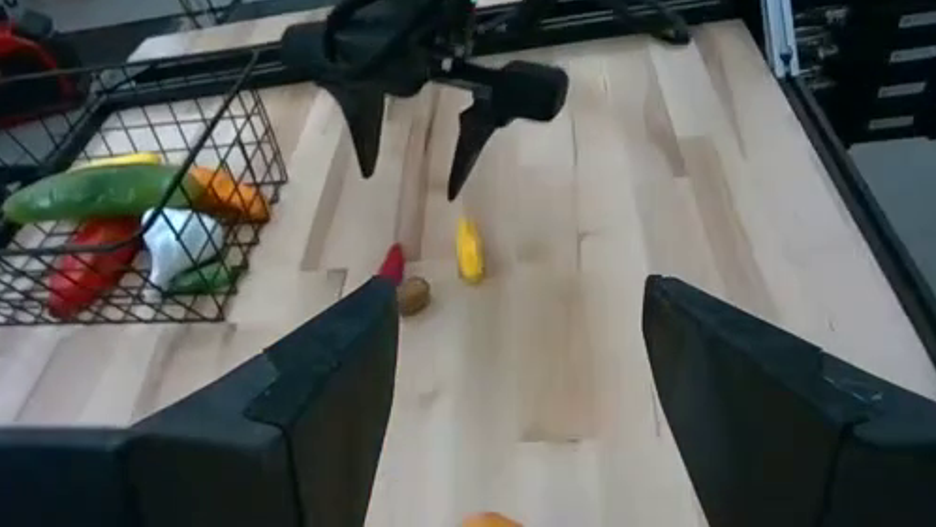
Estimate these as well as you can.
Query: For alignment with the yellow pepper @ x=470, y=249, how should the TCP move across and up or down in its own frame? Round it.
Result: It's 1 cm to the left and 13 cm down.
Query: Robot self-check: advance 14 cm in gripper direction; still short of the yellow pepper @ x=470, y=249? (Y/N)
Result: Y
